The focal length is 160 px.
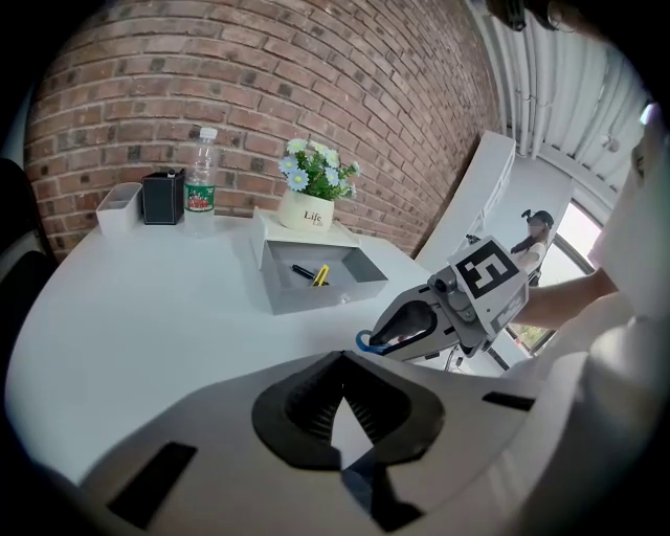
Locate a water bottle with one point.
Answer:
[199,190]

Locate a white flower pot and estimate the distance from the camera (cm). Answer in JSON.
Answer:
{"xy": [308, 216], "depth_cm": 31.4}

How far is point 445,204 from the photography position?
116.7 cm

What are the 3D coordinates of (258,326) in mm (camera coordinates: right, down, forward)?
(-110, 77, 199)

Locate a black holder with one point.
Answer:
(163,197)

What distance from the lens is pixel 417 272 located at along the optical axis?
647 mm

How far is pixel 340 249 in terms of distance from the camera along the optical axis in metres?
0.397

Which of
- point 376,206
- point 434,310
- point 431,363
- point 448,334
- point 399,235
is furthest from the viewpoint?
point 399,235

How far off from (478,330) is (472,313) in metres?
0.019

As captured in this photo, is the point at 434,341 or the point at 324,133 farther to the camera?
the point at 324,133

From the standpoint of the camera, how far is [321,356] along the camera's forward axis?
97mm

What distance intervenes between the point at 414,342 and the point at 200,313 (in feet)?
0.911

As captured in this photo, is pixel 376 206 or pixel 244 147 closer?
pixel 244 147

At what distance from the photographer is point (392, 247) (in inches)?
32.41

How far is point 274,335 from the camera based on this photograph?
199 millimetres

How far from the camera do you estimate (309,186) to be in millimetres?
290

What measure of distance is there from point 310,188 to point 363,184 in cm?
44.4

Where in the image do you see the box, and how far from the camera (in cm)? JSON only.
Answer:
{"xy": [274, 282], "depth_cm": 21.4}

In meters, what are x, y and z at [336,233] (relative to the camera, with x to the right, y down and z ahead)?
(-0.003, -0.096, 0.405)

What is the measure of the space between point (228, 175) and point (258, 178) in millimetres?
88

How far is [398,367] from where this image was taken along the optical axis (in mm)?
77

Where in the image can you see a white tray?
(116,206)
